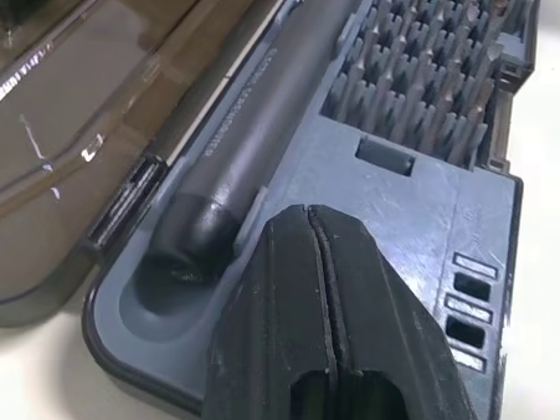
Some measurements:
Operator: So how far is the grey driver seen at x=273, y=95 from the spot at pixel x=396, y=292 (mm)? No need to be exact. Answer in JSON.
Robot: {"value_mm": 67}
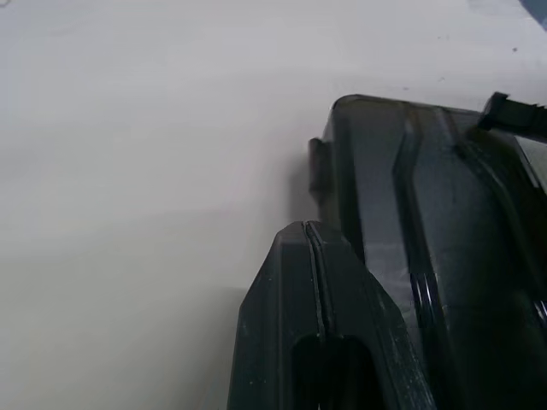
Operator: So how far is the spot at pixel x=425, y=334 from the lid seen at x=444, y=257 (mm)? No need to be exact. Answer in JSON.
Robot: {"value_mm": 24}
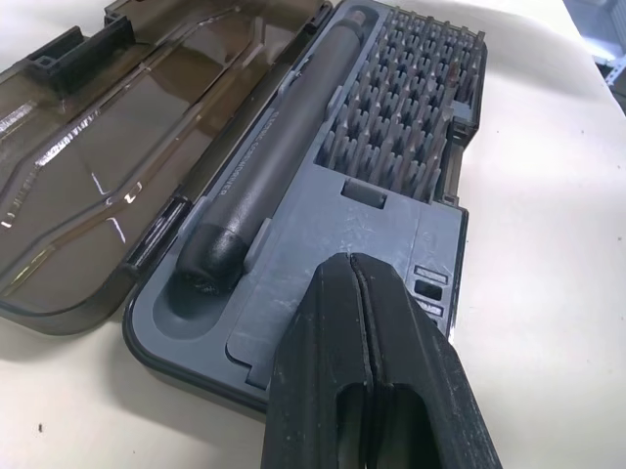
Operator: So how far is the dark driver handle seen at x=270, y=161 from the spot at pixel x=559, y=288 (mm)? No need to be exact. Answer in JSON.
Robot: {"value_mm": 105}
